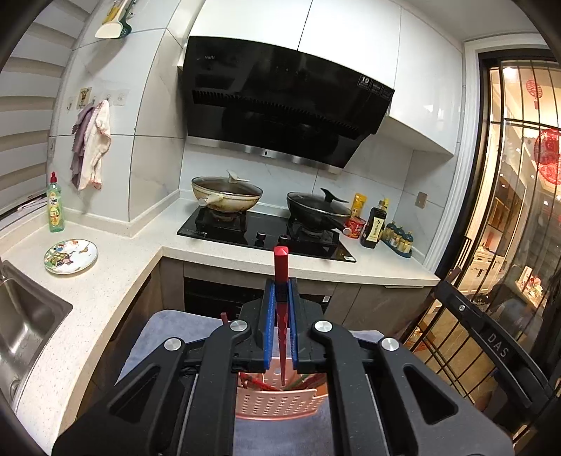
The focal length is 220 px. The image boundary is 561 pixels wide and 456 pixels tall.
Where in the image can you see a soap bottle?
[55,203]

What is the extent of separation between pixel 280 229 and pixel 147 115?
0.773 meters

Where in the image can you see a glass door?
(519, 246)

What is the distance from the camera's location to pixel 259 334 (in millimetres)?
74

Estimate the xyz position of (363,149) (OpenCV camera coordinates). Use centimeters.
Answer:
(50.7, -48.0, 120.3)

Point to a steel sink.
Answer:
[24, 316]

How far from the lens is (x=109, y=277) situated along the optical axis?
0.421 m

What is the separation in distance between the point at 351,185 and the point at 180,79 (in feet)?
3.644

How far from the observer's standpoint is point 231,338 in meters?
0.069

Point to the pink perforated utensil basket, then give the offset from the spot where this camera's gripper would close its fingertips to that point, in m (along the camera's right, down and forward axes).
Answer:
[277, 403], offset (-0.006, 0.241, 0.123)

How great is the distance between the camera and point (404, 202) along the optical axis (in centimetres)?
130.0

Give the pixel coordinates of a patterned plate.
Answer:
(70, 256)

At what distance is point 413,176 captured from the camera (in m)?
1.229

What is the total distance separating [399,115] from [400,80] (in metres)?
0.178

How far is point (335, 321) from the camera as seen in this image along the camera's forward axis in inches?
35.35

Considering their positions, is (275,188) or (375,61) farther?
(275,188)

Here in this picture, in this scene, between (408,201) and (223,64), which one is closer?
(223,64)

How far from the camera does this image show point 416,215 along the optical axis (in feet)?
3.819

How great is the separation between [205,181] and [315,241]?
1.827 ft

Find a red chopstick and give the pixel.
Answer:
(280, 267)

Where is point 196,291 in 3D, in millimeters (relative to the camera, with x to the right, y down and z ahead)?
(-322, 242, 749)

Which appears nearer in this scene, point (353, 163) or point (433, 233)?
point (433, 233)

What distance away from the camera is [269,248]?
2.740ft
